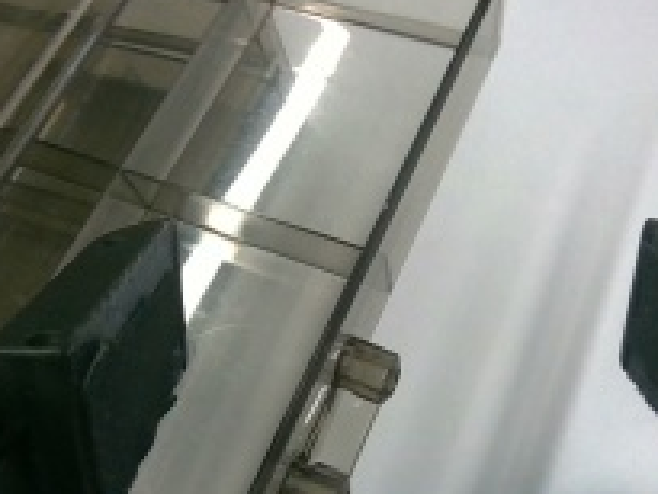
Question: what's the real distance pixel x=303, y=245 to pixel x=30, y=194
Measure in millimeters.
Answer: Roughly 107mm in a straight line.

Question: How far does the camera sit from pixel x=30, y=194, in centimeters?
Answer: Approximately 15.9cm.

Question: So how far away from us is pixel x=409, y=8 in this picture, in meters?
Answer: Close to 0.186m.

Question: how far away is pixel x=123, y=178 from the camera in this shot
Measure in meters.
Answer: I'd estimate 0.184m.

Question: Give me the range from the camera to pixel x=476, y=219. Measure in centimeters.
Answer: Depth: 24.1cm.

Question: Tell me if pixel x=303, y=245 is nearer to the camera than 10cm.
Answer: No

